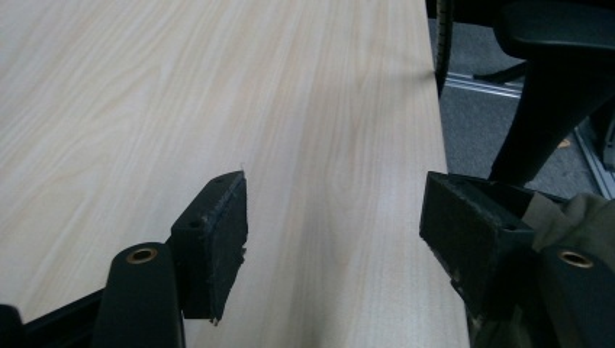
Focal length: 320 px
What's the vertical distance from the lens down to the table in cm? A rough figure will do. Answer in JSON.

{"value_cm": 18}

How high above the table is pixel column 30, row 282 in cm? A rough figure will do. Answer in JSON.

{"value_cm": 0}

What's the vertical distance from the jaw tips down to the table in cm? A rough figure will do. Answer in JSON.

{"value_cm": 8}

